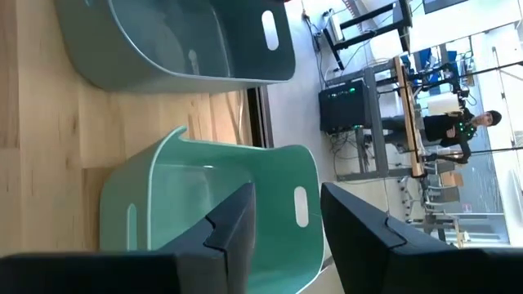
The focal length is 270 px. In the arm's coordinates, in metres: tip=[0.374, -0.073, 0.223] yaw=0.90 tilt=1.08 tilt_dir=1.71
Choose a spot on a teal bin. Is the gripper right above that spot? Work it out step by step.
Teal bin: at (149, 46)
Going straight down, the gripper lands at: (143, 209)
Error right in the picture ≈ 0.030 m
Error up in the picture ≈ 0.209 m
Picture right, in the arm's axes = (cos(yaw), sin(yaw)) = (cos(0.90), sin(0.90)) = (0.622, 0.783)
Picture up, in the arm's axes = (-sin(yaw), cos(yaw)) = (-0.783, 0.622)
Move = error right * picture right + error up * picture up = 0.030 * (0.622, 0.783) + 0.209 * (-0.783, 0.622) = (-0.145, 0.153) m
Target = tip + move = (0.374, -0.073) + (-0.145, 0.153) = (0.229, 0.080) m
Distance to move = sqrt((-0.145)^2 + 0.153^2) = 0.211 m
Lined up (within 0.02 m)? 0.211 >= 0.02, so no
